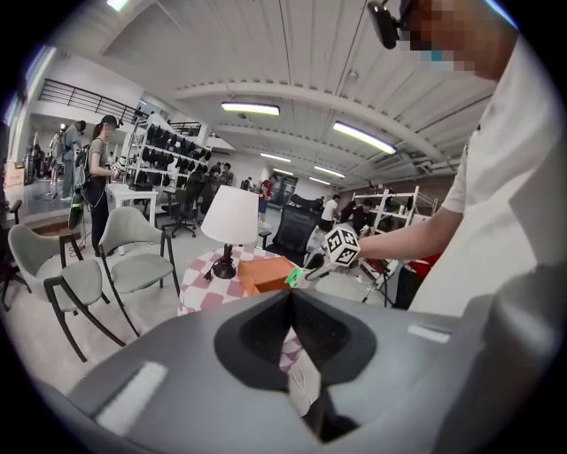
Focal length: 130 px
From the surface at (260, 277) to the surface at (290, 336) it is 0.23 m.
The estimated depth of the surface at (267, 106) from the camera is 1.78 m.
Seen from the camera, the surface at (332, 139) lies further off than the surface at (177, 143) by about 0.78 m.
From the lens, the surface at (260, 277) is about 0.49 m away.
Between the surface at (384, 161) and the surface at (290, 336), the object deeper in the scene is the surface at (384, 161).
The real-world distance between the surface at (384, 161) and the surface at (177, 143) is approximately 4.87 m.
